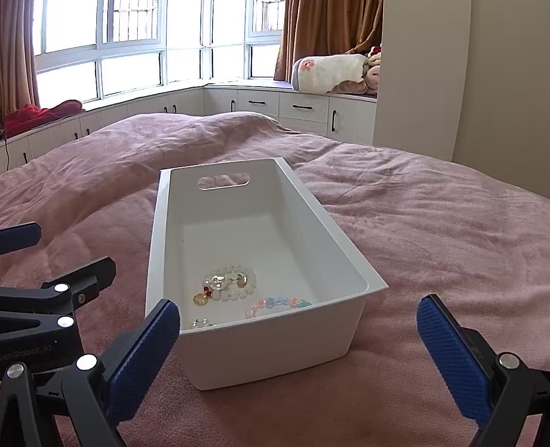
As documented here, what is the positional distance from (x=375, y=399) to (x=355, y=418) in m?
0.026

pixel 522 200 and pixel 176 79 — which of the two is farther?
pixel 176 79

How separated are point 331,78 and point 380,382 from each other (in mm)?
1655

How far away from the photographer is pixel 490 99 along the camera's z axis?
90.9 centimetres

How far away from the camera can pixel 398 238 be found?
1.362 feet

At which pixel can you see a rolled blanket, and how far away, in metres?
[327, 73], 1.536 metres

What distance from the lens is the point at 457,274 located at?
1.092 ft

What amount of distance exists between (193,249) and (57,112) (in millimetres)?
1581

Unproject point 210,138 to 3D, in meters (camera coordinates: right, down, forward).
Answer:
(-0.170, -0.220, 0.734)

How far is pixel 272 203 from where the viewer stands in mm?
480

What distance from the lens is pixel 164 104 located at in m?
1.884

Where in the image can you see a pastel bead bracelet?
[277,304]

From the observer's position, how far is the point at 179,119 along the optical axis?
1.041m

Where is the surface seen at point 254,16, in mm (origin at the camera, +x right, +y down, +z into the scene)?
(-232, -1932, 2259)

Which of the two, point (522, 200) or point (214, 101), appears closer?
point (522, 200)

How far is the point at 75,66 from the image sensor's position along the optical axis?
1.671 metres

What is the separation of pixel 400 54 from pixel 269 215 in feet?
3.413

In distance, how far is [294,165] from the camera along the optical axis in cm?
67.7

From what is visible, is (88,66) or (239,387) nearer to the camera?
(239,387)
